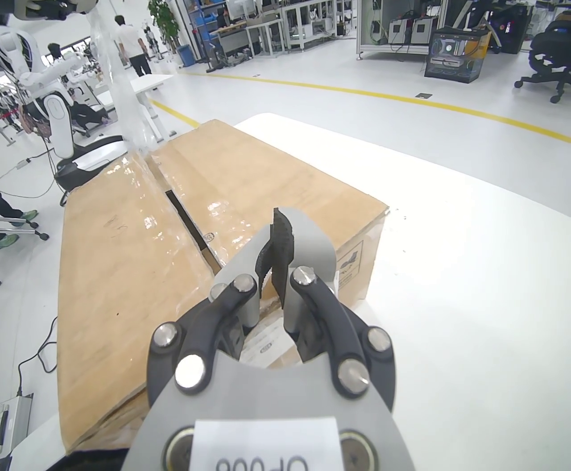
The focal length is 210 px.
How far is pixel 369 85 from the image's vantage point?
2.231 meters

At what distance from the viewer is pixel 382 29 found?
2512 mm

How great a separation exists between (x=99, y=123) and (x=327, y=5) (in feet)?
15.821

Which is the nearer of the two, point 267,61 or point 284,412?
point 284,412

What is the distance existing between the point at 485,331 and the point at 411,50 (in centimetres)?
348.2

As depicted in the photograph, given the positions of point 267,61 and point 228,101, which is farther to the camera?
point 267,61

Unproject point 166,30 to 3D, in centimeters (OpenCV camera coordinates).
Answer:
(-255.1, -483.5, 476.2)

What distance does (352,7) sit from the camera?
409.2 centimetres

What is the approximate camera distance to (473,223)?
29.6cm

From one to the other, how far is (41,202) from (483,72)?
4845 mm

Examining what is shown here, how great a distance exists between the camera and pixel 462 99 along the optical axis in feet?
5.532

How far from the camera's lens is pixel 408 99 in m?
1.867

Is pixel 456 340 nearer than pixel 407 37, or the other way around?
pixel 456 340

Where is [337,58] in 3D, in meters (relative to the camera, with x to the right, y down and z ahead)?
(0.994, -2.704, 3.156)

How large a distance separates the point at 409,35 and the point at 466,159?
2249mm

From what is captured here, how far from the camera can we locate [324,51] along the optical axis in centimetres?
359.7

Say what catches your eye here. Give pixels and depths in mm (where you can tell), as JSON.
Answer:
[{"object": "table", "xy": [468, 267], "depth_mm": 260}, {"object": "box", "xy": [133, 267]}]

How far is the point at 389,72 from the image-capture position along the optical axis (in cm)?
236.3
